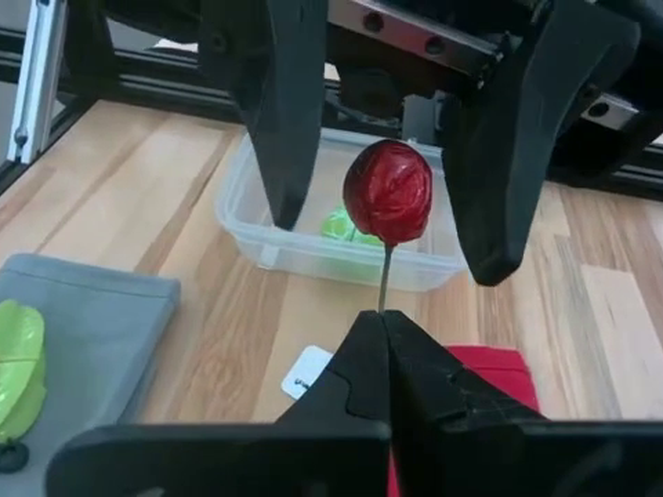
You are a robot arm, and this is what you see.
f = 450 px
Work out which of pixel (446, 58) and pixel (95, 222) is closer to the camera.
pixel (446, 58)
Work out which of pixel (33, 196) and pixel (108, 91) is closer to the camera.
pixel (33, 196)
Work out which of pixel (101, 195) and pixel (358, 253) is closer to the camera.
pixel (358, 253)
